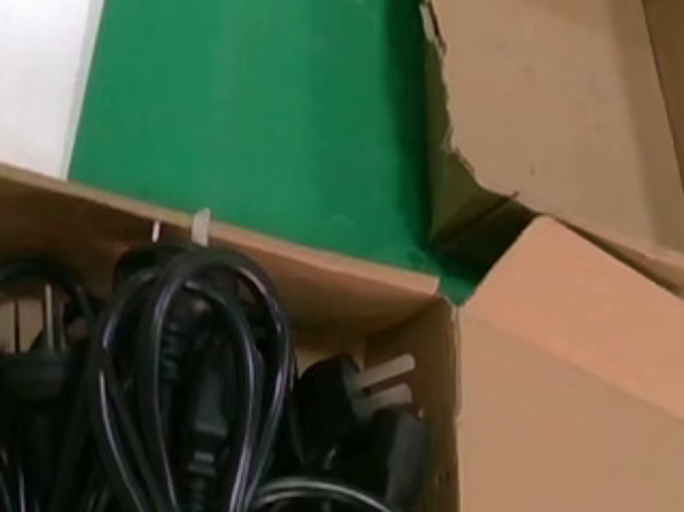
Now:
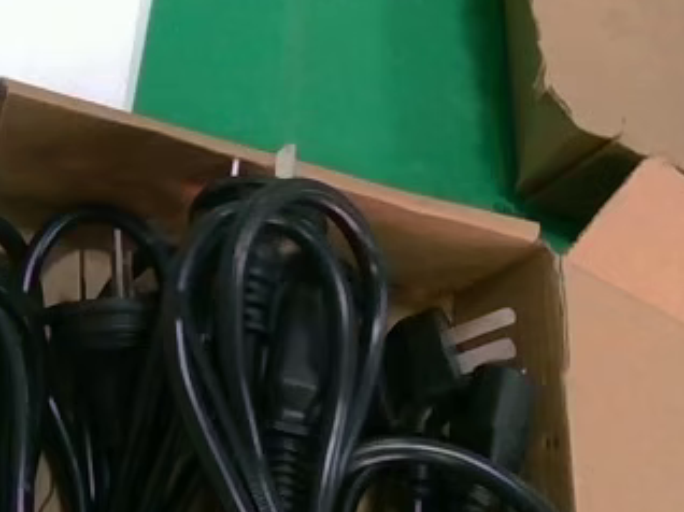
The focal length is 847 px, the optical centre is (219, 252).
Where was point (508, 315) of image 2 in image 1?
[409, 361]
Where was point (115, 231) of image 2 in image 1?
[46, 286]
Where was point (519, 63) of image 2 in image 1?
[432, 122]
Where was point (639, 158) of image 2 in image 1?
[533, 215]
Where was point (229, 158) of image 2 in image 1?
[151, 220]
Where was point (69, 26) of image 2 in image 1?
[12, 87]
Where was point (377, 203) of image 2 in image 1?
[288, 260]
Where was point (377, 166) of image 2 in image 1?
[299, 217]
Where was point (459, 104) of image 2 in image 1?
[378, 158]
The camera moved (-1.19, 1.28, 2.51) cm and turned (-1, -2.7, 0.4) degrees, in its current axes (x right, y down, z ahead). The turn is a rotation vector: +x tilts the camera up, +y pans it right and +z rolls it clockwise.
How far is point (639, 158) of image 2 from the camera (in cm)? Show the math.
Same point in image 1: (533, 215)
Lens distortion: small
With the camera's turn undone = (533, 215) rotated by (1, 2.7, -0.4) degrees = (579, 197)
Parallax in x = 579 - 639 = -60 px
Pixels from centre = 579 - 219 = 360 px
Depth = (focal length · move right - pixels from centre · move ahead) / parallax = (847 · (-1.19) - 360 · 2.51) / (-60) = (-1007.93 - 903.6) / (-60) = -1911.53 / (-60) = 31.9 cm
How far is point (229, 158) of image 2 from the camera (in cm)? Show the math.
Same point in image 1: (151, 220)
Lens distortion: small
With the camera's turn undone = (151, 220) rotated by (1, 2.7, -0.4) degrees = (191, 206)
Parallax in y = 206 - 158 = 48 px
Pixels from centre = 206 - 252 = -46 px
Depth = (focal length · move down - pixels from centre · move ahead) / parallax = (847 · 1.28 - (-46) · 2.51) / 48 = (1084.16 - (-115.46)) / 48 = 1199.62 / 48 = 25.0 cm
